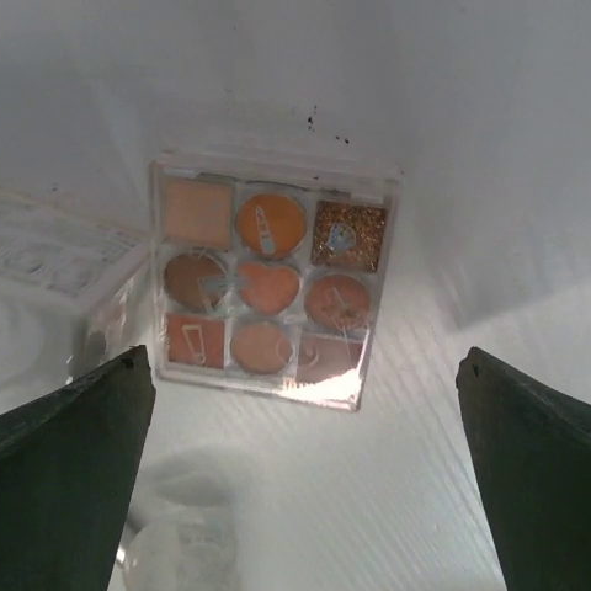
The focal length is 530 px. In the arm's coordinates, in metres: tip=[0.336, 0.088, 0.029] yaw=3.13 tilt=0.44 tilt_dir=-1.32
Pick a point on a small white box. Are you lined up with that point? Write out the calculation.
Small white box: at (6, 253)
Going straight down, the gripper lands at: (309, 338)
Error right in the picture ≈ -0.067 m
Error up in the picture ≈ 0.036 m
Picture right, in the arm's axes = (cos(yaw), sin(yaw)) = (cos(3.13), sin(3.13)) = (-1.000, 0.012)
Picture up, in the arm's axes = (-sin(yaw), cos(yaw)) = (-0.012, -1.000)
Move = error right × picture right + error up × picture up = -0.067 × (-1.000, 0.012) + 0.036 × (-0.012, -1.000) = (0.067, -0.037) m
New position = tip + move = (0.336, 0.088) + (0.067, -0.037) = (0.403, 0.051) m
Distance to move = √(0.067² + (-0.037)²) = 0.077 m
Lined up (within 0.02 m)? 0.077 ≥ 0.02, so no
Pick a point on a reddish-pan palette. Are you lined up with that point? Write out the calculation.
Reddish-pan palette: at (271, 289)
Going straight down, the gripper lands at: (309, 338)
Error right in the picture ≈ -0.010 m
Error up in the picture ≈ 0.015 m
Picture right, in the arm's axes = (cos(yaw), sin(yaw)) = (cos(3.13), sin(3.13)) = (-1.000, 0.012)
Picture up, in the arm's axes = (-sin(yaw), cos(yaw)) = (-0.012, -1.000)
Move = error right × picture right + error up × picture up = -0.010 × (-1.000, 0.012) + 0.015 × (-0.012, -1.000) = (0.010, -0.015) m
New position = tip + move = (0.336, 0.088) + (0.010, -0.015) = (0.346, 0.073) m
Distance to move = √(0.010² + (-0.015)²) = 0.018 m
Lined up (within 0.02 m)? 0.018 < 0.02, so yes
